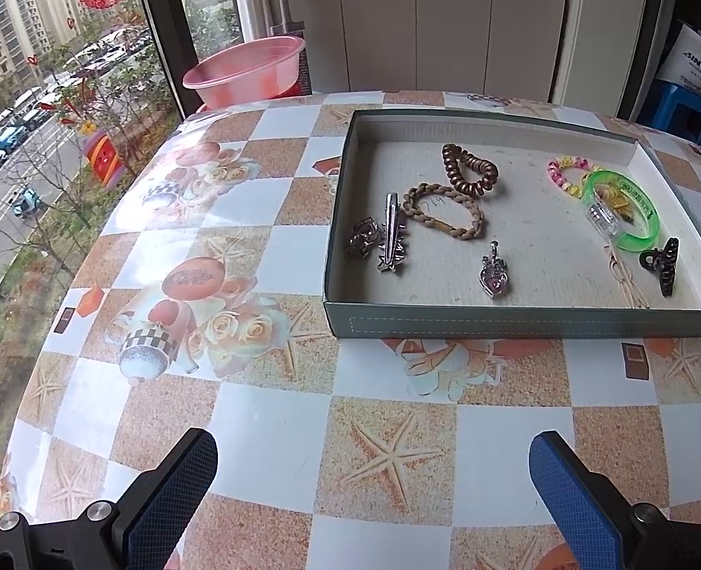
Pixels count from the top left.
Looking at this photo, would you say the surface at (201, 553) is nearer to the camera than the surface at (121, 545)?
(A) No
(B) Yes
A
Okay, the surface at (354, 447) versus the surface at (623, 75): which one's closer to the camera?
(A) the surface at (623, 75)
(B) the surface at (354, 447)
B
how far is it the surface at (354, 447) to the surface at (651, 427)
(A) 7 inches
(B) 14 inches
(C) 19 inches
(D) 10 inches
A
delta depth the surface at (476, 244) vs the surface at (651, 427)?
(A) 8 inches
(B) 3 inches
B
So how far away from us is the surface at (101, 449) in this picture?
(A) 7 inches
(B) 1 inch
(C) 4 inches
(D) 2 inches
A
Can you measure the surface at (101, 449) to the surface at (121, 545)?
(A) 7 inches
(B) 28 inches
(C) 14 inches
A
